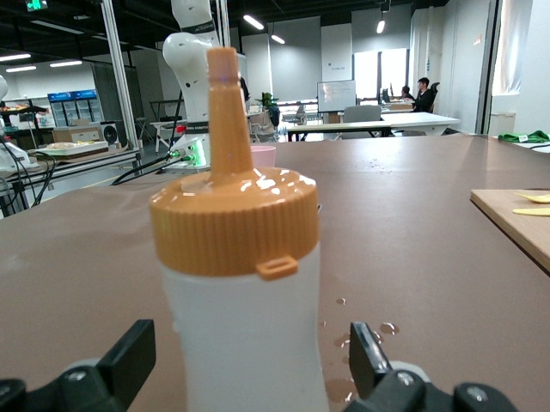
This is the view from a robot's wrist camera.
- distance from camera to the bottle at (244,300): 0.08 meters
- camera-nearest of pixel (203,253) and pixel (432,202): pixel (203,253)
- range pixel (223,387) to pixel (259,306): 0.03 meters
